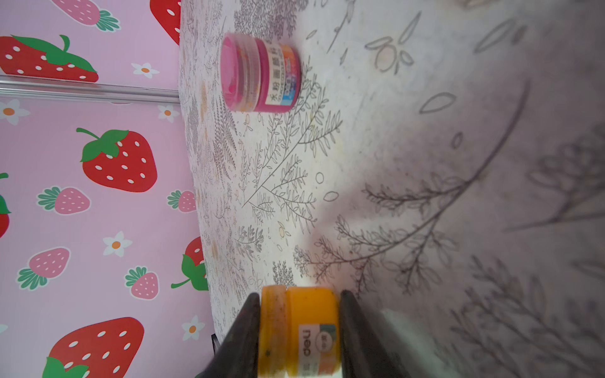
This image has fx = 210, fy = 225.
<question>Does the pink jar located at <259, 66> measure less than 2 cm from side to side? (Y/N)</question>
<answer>N.</answer>
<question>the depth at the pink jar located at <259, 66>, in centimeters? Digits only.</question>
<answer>9.8</answer>
